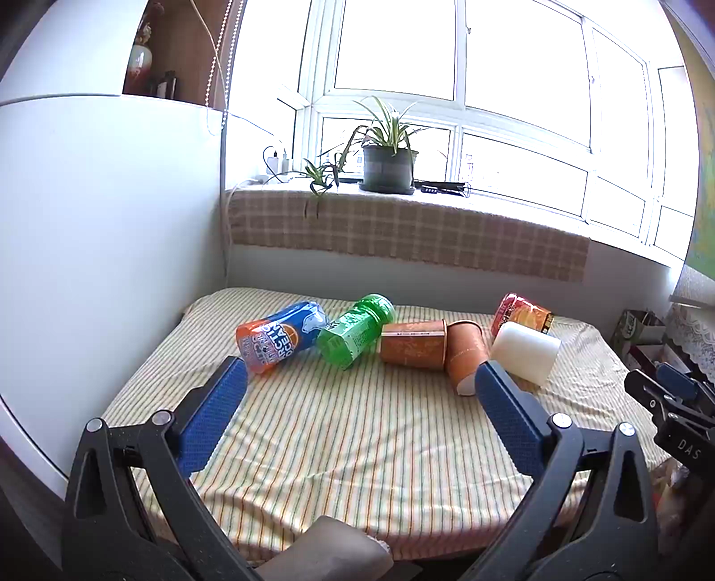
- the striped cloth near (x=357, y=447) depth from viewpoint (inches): 10
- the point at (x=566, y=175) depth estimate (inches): 45
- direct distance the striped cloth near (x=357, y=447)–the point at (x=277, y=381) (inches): 5
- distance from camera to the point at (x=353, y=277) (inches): 24
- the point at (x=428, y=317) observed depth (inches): 19
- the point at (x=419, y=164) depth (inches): 49
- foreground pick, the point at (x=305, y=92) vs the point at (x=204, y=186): point at (x=204, y=186)
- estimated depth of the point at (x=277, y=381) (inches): 13
